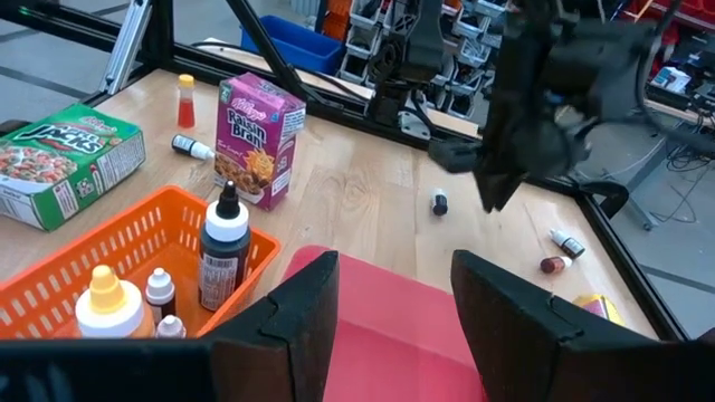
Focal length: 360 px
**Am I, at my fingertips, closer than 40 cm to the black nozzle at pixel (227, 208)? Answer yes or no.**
Yes

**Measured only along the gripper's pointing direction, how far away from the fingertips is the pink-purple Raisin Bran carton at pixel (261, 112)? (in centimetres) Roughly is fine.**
Close to 24 cm.

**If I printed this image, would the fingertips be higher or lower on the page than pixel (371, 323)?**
The fingertips are higher in the image.

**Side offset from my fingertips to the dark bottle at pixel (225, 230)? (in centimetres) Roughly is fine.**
Roughly 10 cm to the left for the dark bottle at pixel (225, 230).

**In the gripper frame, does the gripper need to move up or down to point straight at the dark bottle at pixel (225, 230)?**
For pointing at the dark bottle at pixel (225, 230), the required vertical shift in the gripper frame is down.

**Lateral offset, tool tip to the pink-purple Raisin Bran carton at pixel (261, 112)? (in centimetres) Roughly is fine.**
For the pink-purple Raisin Bran carton at pixel (261, 112): 10 cm to the left.

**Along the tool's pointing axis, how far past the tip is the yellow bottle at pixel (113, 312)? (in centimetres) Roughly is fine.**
4 cm from the fingertips.

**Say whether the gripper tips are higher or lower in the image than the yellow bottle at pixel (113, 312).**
The gripper tips are higher in the image.

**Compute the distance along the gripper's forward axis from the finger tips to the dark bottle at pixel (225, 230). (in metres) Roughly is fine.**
0.12 m from the fingertips.

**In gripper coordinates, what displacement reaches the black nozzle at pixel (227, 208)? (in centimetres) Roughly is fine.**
The fingertips will meet the black nozzle at pixel (227, 208) after a gripper-frame move of 10 cm to the left, 3 cm down and 12 cm forward.

